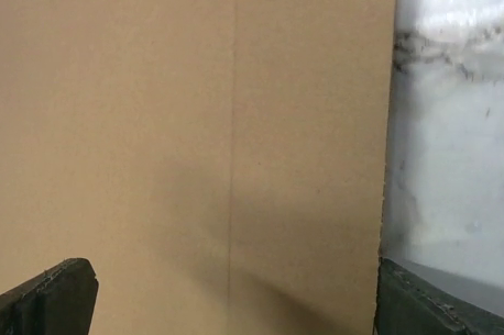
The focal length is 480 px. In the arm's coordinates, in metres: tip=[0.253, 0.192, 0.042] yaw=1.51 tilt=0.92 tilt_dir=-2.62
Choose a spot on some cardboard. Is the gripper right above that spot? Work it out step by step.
Cardboard: at (145, 84)
Spot straight below the gripper: (270, 253)
Gap right in the image ≈ -0.061 m
Gap up in the image ≈ 0.062 m
Image right, in the arm's axes = (cos(yaw), sin(yaw)) = (cos(1.51), sin(1.51)) = (0.061, 0.998)
Image up, in the arm's axes = (-sin(yaw), cos(yaw)) = (-0.998, 0.061)
Move = gap right × image right + gap up × image up = -0.061 × (0.061, 0.998) + 0.062 × (-0.998, 0.061) = (-0.066, -0.057) m
New position = tip + move = (0.253, 0.192) + (-0.066, -0.057) = (0.187, 0.135) m
Distance to move = √((-0.066)² + (-0.057)²) = 0.087 m
Lined up (within 0.02 m)? 0.087 ≥ 0.02, so no
